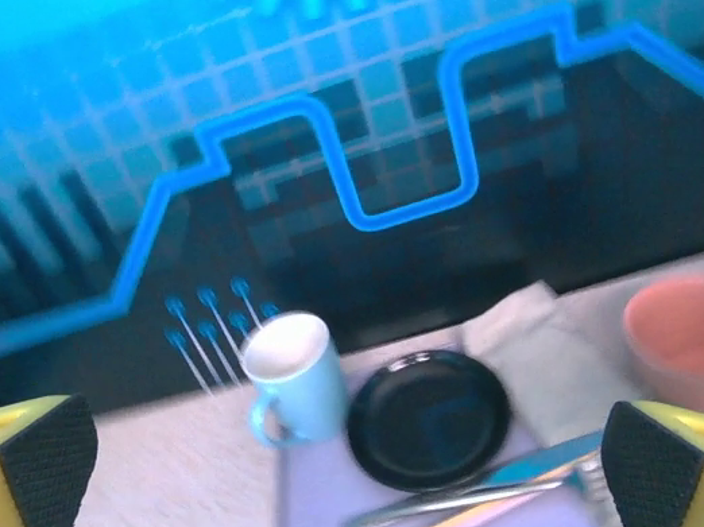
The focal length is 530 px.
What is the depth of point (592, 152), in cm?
49.5
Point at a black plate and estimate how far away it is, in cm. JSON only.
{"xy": [428, 422], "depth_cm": 46.8}
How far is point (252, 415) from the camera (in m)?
0.429
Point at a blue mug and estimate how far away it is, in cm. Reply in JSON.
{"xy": [290, 359], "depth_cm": 50.2}
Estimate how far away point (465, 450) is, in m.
0.432
